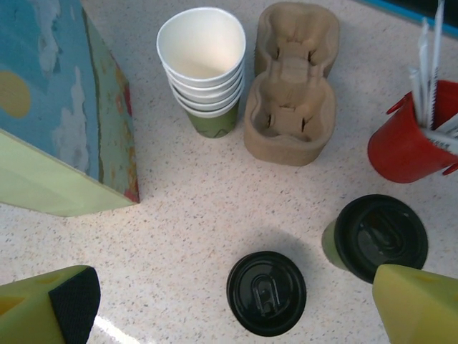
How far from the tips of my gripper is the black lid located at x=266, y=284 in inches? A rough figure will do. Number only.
10
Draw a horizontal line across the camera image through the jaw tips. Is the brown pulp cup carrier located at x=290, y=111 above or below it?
above
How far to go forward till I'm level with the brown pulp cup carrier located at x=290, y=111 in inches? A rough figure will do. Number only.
12
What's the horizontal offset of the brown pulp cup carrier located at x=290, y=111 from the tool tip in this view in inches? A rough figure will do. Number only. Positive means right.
3
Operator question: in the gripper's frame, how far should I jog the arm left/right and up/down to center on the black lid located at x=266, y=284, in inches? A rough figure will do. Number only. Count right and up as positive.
2, -7
